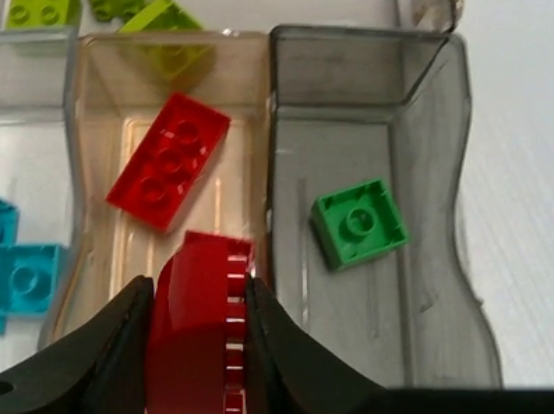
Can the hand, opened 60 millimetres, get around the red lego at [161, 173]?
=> Yes
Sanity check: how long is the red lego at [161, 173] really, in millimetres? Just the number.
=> 63
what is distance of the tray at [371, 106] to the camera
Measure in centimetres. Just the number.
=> 27.9
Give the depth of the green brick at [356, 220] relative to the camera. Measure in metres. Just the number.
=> 0.246
